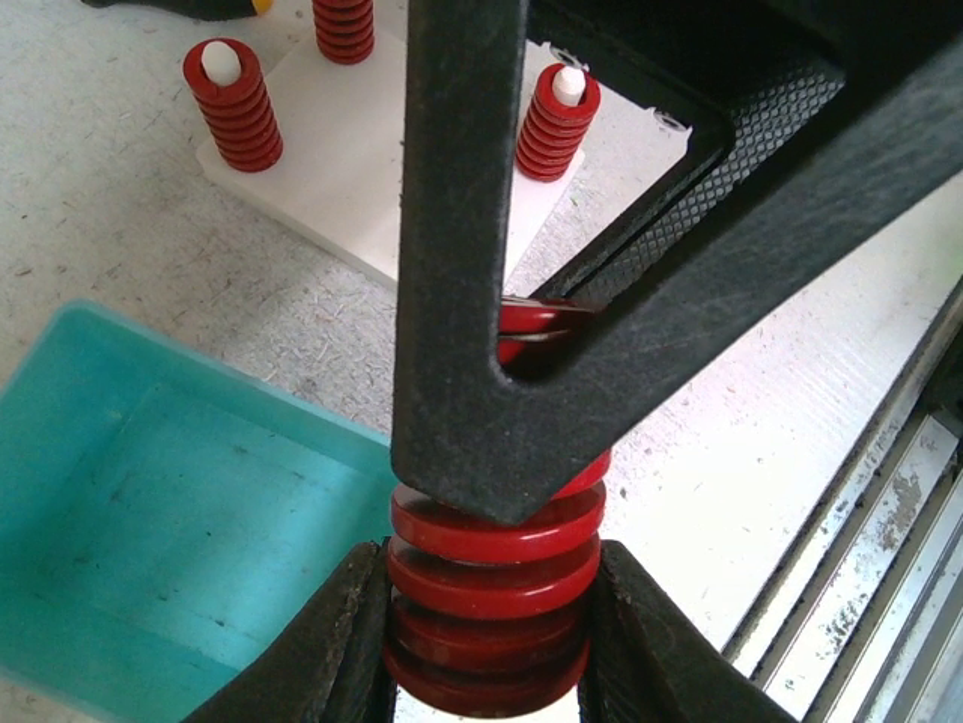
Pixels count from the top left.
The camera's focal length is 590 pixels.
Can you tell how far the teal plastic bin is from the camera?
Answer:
0.25 metres
